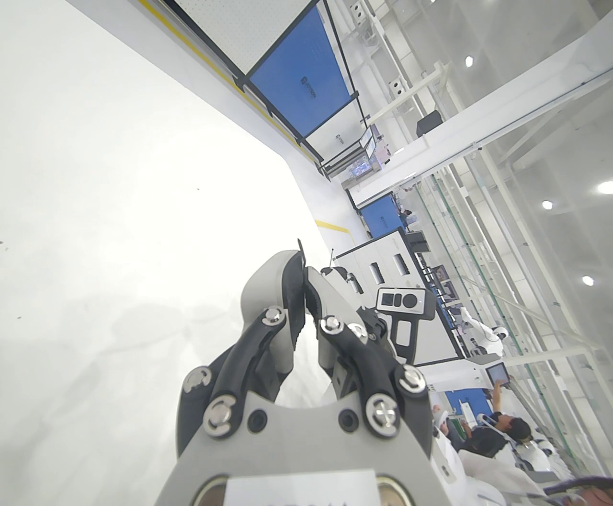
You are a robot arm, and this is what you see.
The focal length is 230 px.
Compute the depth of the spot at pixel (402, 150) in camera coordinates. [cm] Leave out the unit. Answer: 347.4
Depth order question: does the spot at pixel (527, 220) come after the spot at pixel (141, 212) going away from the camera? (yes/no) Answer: Yes
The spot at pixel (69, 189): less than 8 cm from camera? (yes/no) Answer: No
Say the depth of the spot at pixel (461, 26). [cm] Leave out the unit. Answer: 336.5
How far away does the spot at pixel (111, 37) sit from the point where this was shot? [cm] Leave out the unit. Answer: 27.5
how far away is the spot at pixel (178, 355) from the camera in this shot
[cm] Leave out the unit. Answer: 20.0
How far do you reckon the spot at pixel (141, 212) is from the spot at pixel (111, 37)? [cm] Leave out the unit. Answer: 27.3
